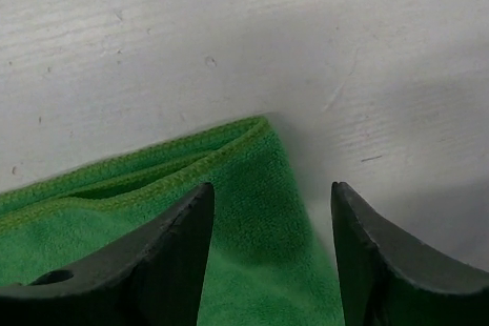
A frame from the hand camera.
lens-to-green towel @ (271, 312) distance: 19 centimetres
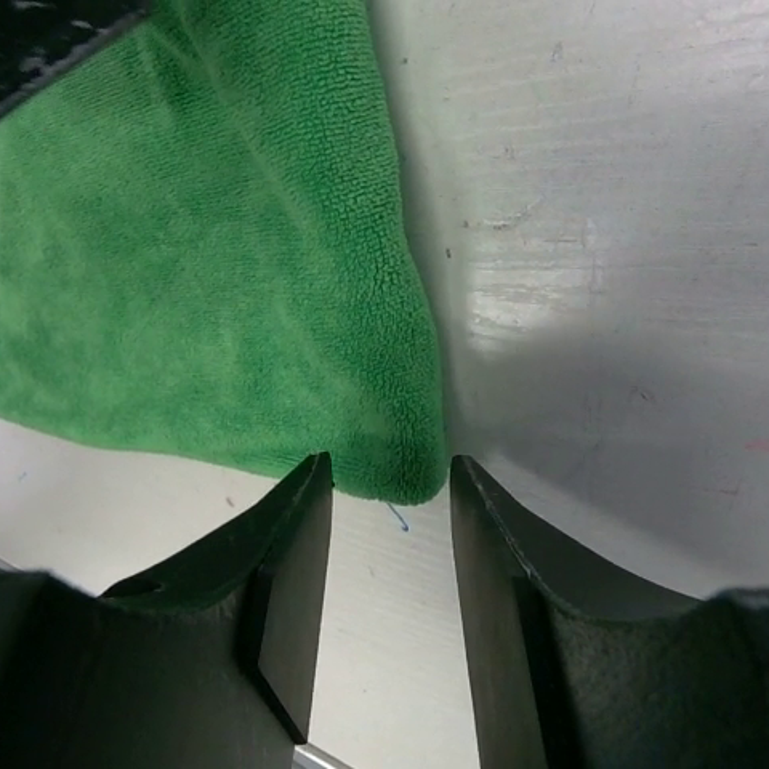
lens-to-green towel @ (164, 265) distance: 20 centimetres
